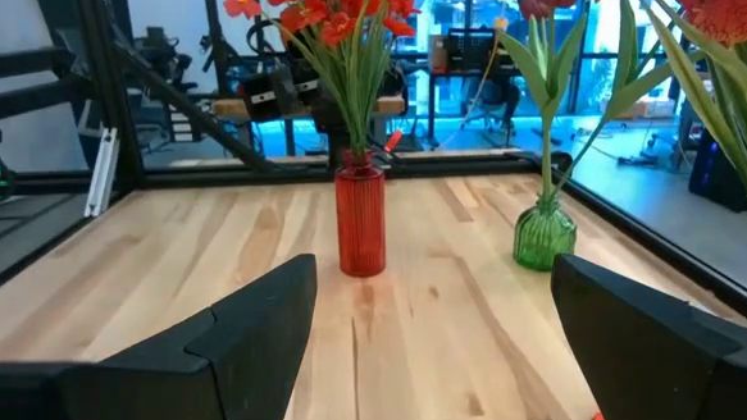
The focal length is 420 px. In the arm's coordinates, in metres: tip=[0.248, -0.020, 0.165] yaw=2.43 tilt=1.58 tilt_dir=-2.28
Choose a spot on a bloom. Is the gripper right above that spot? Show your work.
Bloom: pixel (340, 24)
Where the gripper would land: below the image
Offset right in the image ≈ -0.064 m
Offset up in the image ≈ 0.267 m
Image right, in the arm's axes = (cos(yaw), sin(yaw)) = (cos(2.43), sin(2.43)) = (-0.757, 0.653)
Image up, in the arm's axes = (-sin(yaw), cos(yaw)) = (-0.653, -0.757)
Move = offset right · image right + offset up · image up = -0.064 · (-0.757, 0.653) + 0.267 · (-0.653, -0.757) = (-0.126, -0.244) m
New position = tip + move = (0.248, -0.020) + (-0.126, -0.244) = (0.122, -0.264) m
Distance to move = √((-0.126)² + (-0.244)²) = 0.275 m
Lined up (within 0.02 m)? 0.275 ≥ 0.02, so no
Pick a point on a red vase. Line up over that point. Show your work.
Red vase: pixel (360, 177)
Where the gripper would land: below the image
Offset right in the image ≈ -0.056 m
Offset up in the image ≈ 0.302 m
Image right, in the arm's axes = (cos(yaw), sin(yaw)) = (cos(2.43), sin(2.43)) = (-0.757, 0.653)
Image up, in the arm's axes = (-sin(yaw), cos(yaw)) = (-0.653, -0.757)
Move = offset right · image right + offset up · image up = -0.056 · (-0.757, 0.653) + 0.302 · (-0.653, -0.757) = (-0.155, -0.265) m
New position = tip + move = (0.248, -0.020) + (-0.155, -0.265) = (0.093, -0.285) m
Distance to move = √((-0.155)² + (-0.265)²) = 0.307 m
Lined up before moving (within 0.02 m)? 0.307 ≥ 0.02, so no
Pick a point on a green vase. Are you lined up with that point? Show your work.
Green vase: pixel (545, 227)
Where the gripper would land: below the image
Offset right in the image ≈ 0.139 m
Offset up in the image ≈ 0.311 m
Image right, in the arm's axes = (cos(yaw), sin(yaw)) = (cos(2.43), sin(2.43)) = (-0.757, 0.653)
Image up, in the arm's axes = (-sin(yaw), cos(yaw)) = (-0.653, -0.757)
Move = offset right · image right + offset up · image up = 0.139 · (-0.757, 0.653) + 0.311 · (-0.653, -0.757) = (-0.308, -0.145) m
New position = tip + move = (0.248, -0.020) + (-0.308, -0.145) = (-0.060, -0.165) m
Distance to move = √((-0.308)² + (-0.145)²) = 0.340 m
Lined up (within 0.02 m)? 0.340 ≥ 0.02, so no
